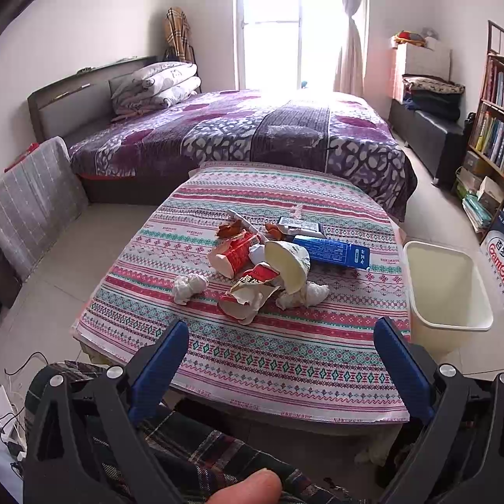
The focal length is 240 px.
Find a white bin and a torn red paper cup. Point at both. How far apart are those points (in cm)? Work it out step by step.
White bin: pixel (451, 307), depth ~ 51.1 cm
Torn red paper cup: pixel (289, 258), depth ~ 33.8 cm
Difference across the image ~ 46.2 cm
Depth difference = 51.1 - 33.8 = 17.3 cm
Distance = sqrt(difference across the image**2 + depth difference**2) = sqrt(46.2**2 + 17.3**2) = 49.3 cm
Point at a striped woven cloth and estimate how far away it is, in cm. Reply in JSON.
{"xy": [313, 363], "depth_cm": 31.5}
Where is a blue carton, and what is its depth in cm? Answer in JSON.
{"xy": [325, 251], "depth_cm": 42.1}
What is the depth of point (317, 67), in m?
2.005
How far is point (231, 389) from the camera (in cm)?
28.4
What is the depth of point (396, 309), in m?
0.372
